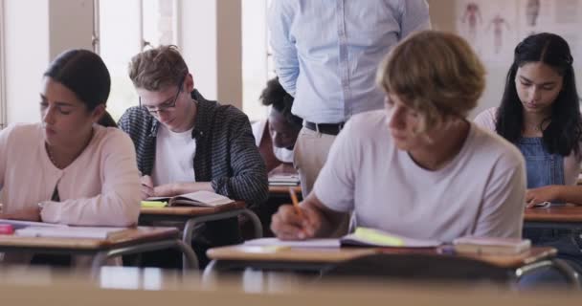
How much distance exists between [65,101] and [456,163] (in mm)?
1262

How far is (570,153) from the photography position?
370 cm

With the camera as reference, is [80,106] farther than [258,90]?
No

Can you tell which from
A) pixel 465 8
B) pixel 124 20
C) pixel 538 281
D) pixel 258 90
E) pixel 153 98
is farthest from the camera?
pixel 465 8

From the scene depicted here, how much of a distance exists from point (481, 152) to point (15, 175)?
4.89 feet

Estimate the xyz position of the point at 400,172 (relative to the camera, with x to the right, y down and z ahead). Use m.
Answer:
(0.27, 0.05, 2.34)

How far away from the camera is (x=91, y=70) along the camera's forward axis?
9.68 feet

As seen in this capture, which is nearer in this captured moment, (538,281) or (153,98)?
(538,281)

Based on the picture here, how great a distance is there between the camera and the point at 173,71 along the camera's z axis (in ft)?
12.7

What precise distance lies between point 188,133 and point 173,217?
598 millimetres

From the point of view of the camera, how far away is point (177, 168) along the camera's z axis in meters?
4.07

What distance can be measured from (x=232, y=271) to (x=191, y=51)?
430 centimetres

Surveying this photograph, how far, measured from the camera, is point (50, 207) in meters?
2.87

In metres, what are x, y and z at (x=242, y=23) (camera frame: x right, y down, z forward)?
(-0.39, -1.05, 7.66)

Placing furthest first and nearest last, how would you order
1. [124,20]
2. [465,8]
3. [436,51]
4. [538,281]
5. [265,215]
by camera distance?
[465,8]
[124,20]
[265,215]
[538,281]
[436,51]

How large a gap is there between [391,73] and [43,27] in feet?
9.52

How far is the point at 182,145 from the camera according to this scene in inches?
159

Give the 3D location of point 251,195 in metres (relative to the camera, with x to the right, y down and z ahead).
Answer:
(-0.16, 0.18, 3.90)

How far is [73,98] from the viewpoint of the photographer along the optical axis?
9.54 feet

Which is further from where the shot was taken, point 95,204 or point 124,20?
point 124,20

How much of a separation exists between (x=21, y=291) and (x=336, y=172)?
2.01 metres

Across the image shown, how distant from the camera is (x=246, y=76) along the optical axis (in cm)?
789

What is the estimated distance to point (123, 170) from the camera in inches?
116
